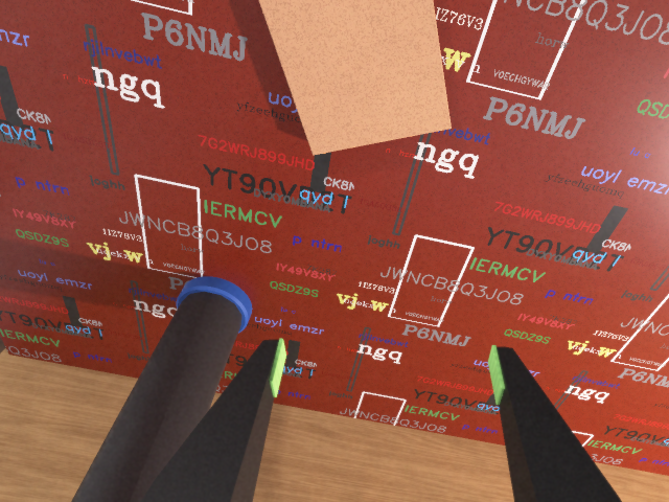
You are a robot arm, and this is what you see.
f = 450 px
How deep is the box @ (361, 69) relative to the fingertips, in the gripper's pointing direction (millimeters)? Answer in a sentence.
Only counting the approach direction, the box @ (361, 69) is forward of the fingertip plane by 284 millimeters.
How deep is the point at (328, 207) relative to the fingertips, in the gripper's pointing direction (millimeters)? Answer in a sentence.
Only counting the approach direction, the point at (328, 207) is forward of the fingertip plane by 307 millimeters.
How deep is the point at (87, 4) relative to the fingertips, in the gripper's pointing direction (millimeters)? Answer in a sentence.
Only counting the approach direction, the point at (87, 4) is forward of the fingertip plane by 316 millimeters.
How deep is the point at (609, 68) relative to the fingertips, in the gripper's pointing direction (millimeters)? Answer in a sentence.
Only counting the approach direction, the point at (609, 68) is forward of the fingertip plane by 300 millimeters.
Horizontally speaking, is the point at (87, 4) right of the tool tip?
No.
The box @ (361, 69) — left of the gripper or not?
Yes.
